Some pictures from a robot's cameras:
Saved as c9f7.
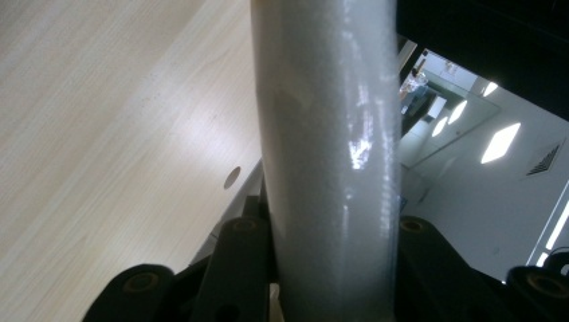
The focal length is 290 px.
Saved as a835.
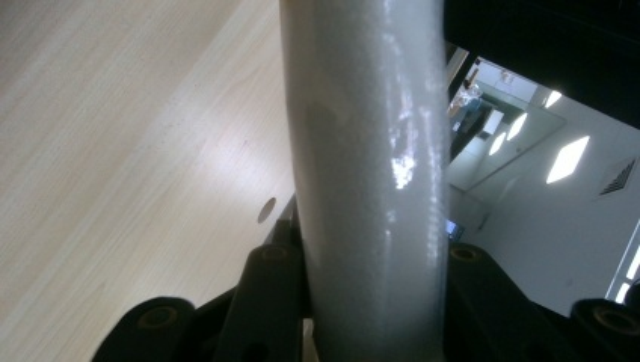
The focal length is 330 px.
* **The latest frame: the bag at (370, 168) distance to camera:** 0.060 meters.
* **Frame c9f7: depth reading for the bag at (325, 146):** 0.061 meters.
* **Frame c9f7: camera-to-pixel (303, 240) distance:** 0.065 meters.
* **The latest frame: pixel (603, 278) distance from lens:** 2.998 meters.
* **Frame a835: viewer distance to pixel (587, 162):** 3.343 meters.
